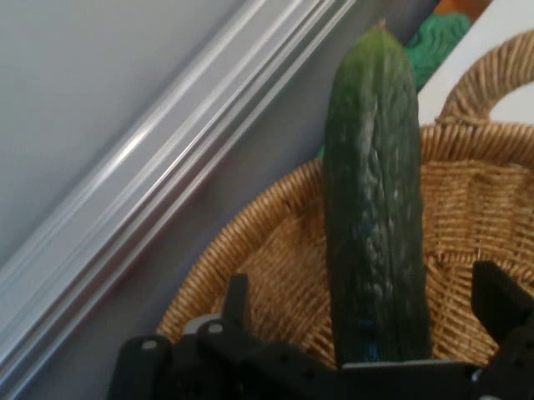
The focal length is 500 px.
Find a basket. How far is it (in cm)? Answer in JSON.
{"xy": [477, 177], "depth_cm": 24.3}
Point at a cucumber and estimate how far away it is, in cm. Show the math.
Location: (373, 212)
Endpoints: (326, 198), (420, 193)
Apparent size = sqrt((420 - 326)**2 + (198 - 193)**2) = 94 px
Physical size ~ 3.5 cm
Depth = focal length * physical size / apparent size = 500 * 3.5 / 94 = 18.6 cm
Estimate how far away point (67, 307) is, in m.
0.415
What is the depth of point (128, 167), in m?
0.433
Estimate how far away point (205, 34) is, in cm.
46.0
